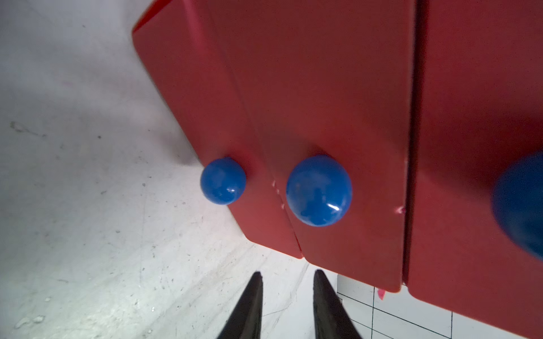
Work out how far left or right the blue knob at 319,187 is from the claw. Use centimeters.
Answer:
right: 1.7 cm
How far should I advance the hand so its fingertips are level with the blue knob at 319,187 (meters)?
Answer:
0.007 m
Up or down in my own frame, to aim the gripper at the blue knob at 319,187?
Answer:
up
